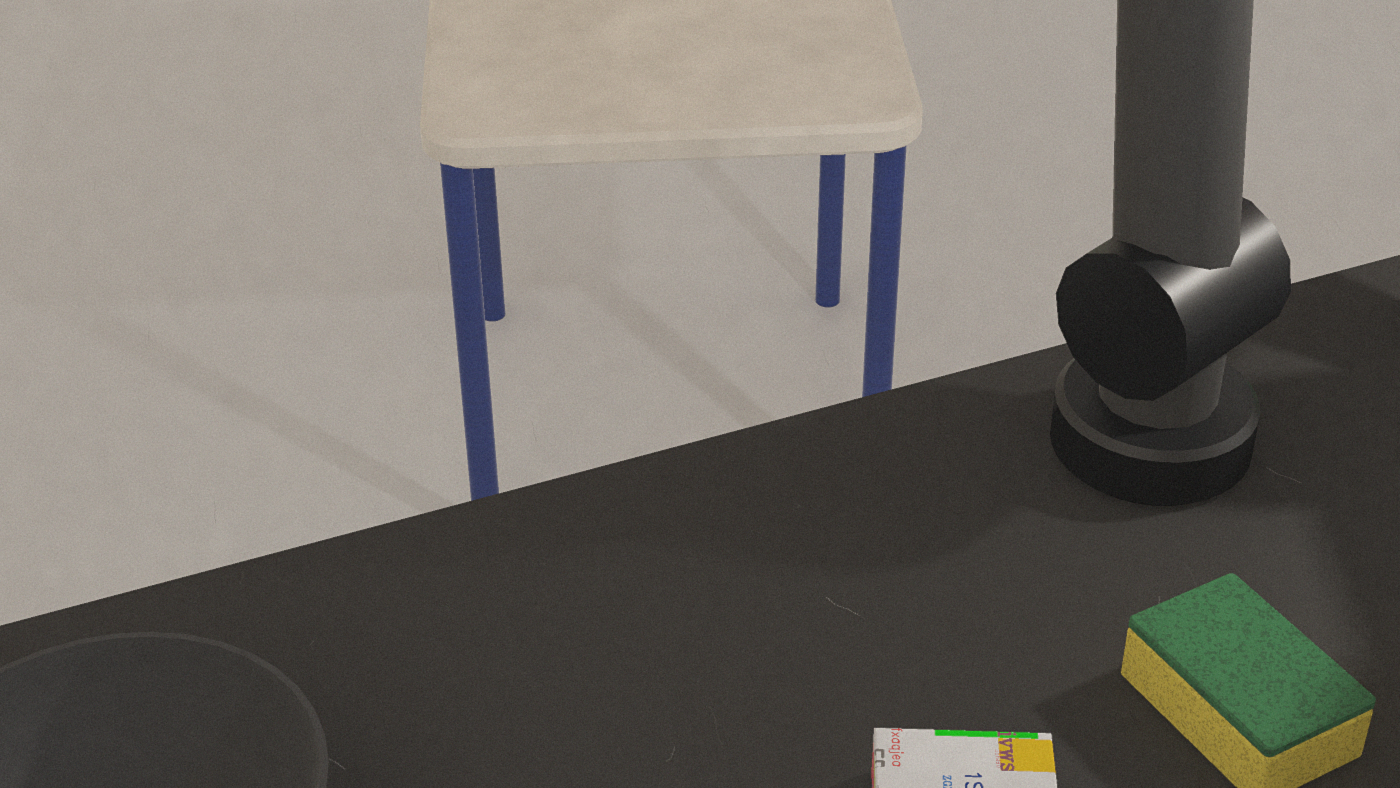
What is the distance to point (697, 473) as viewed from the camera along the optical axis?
1.082m

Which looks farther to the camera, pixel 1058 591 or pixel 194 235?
pixel 194 235

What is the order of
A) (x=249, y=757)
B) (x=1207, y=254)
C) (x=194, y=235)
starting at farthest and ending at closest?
1. (x=194, y=235)
2. (x=1207, y=254)
3. (x=249, y=757)

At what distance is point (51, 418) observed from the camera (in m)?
2.277

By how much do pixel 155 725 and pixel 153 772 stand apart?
0.78 inches

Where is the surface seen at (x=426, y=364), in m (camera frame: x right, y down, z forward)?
(-0.300, -0.032, 2.350)

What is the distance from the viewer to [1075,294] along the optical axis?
1029 mm

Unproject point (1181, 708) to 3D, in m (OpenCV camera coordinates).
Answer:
(0.209, 0.136, 0.929)

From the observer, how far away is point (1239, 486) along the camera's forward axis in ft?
3.516

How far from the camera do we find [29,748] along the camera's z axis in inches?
35.35

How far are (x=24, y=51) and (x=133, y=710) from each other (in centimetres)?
221.2

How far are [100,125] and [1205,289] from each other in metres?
2.059

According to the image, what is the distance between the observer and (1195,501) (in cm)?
105.6

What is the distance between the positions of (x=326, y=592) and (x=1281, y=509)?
467mm

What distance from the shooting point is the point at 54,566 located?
2090mm

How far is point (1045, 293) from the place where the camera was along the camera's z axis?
2452mm

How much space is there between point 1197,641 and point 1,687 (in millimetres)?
508

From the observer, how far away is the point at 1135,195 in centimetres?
99.0

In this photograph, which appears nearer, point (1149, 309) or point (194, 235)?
point (1149, 309)

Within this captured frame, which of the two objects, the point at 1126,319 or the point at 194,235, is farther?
the point at 194,235

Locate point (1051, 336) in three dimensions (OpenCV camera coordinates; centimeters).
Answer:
(39.1, -6.4, 238.5)

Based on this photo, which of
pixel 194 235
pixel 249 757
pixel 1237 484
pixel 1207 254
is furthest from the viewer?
pixel 194 235

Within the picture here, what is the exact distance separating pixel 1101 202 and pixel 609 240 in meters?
0.600
